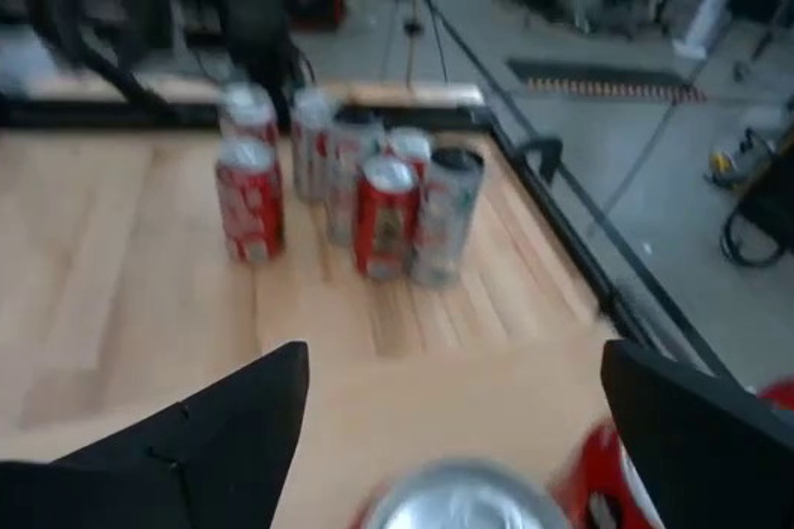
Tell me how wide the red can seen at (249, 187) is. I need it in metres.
0.061
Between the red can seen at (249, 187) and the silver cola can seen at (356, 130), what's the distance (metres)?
0.119
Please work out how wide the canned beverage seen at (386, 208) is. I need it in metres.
0.060
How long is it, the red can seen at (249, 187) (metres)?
0.127
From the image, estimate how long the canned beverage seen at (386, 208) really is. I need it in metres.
0.132
